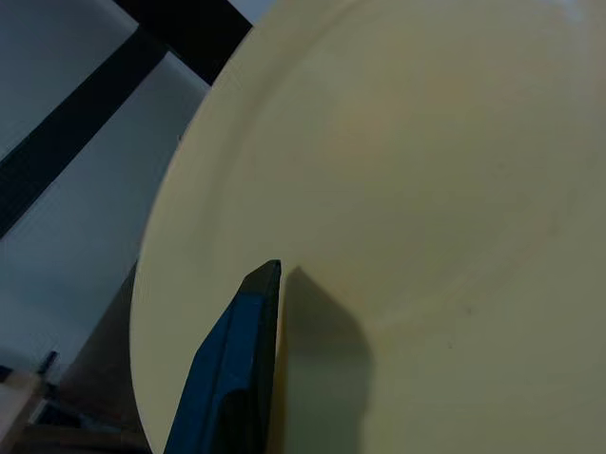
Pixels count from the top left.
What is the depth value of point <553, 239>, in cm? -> about 8.2 cm
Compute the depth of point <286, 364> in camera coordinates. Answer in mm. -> about 101 mm
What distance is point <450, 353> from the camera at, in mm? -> about 84 mm
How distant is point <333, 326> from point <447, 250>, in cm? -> about 3.6 cm
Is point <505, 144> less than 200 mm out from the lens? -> yes
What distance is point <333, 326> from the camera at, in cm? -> about 10.4 cm
